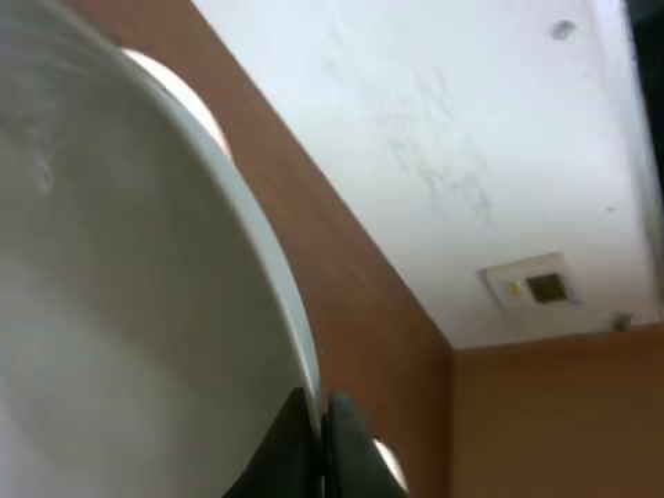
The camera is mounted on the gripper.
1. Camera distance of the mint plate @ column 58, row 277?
11.5 cm
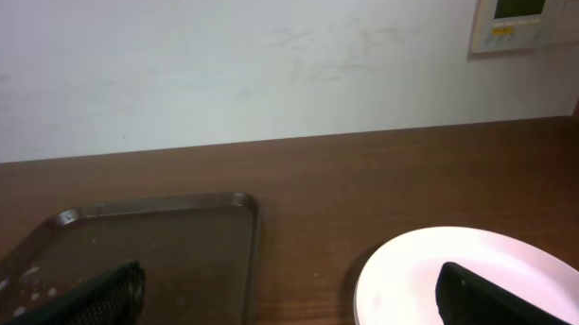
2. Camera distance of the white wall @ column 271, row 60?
56.9 cm
